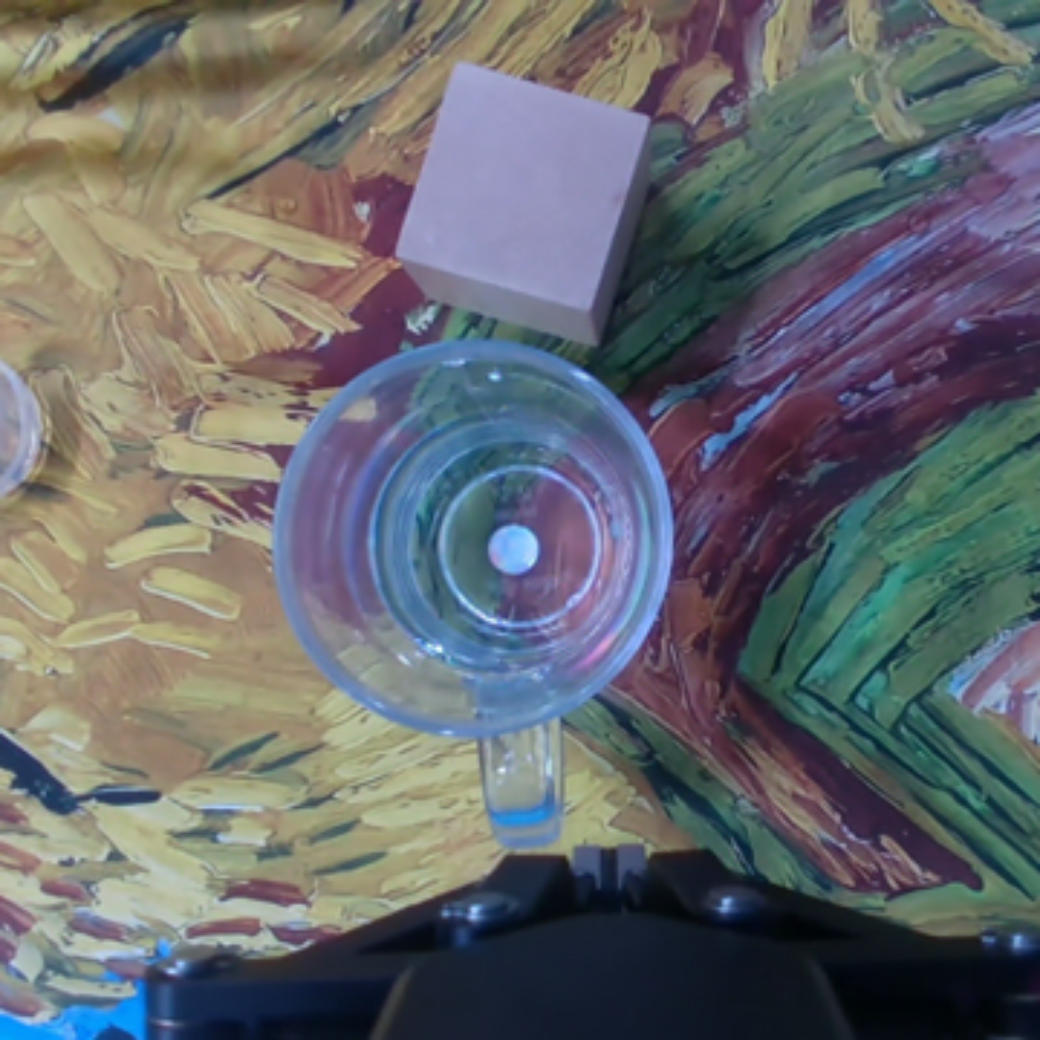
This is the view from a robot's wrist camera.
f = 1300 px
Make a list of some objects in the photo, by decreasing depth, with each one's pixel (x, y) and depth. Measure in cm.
1. clear drinking glass: [475, 538]; 39.9 cm
2. wooden block: [527, 203]; 37.0 cm

